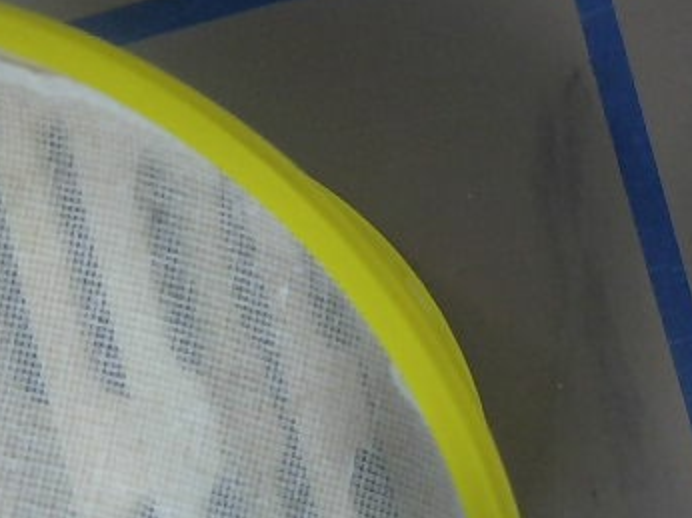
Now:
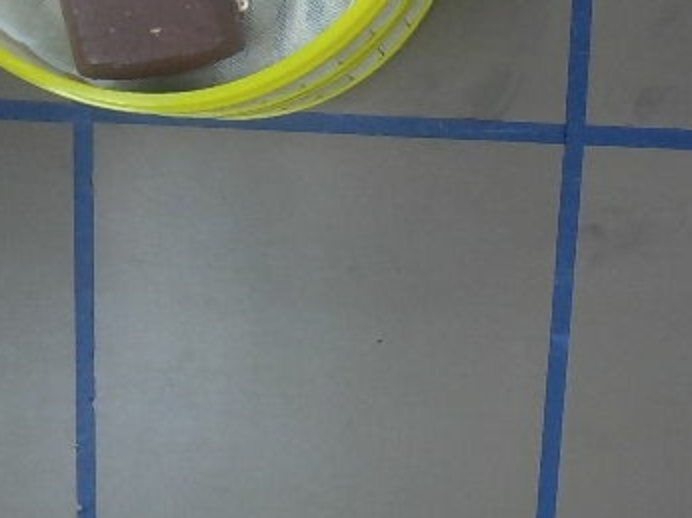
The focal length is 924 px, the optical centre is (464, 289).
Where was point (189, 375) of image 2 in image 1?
out of view
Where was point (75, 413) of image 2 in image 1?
out of view
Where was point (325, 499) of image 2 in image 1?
out of view
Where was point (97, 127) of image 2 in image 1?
out of view
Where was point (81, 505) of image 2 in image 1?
out of view
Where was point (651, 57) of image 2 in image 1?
out of view
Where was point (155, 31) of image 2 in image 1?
out of view
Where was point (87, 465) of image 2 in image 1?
out of view
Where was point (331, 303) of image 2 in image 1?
out of view
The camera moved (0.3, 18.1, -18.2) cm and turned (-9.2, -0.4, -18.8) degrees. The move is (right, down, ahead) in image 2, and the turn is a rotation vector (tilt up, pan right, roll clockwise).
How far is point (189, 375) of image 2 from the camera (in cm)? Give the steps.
Match in image 1: out of view, so can't triangulate
Depth: about 48.0 cm
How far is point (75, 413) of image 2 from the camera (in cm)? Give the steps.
Match in image 1: out of view, so can't triangulate
Depth: about 48.4 cm
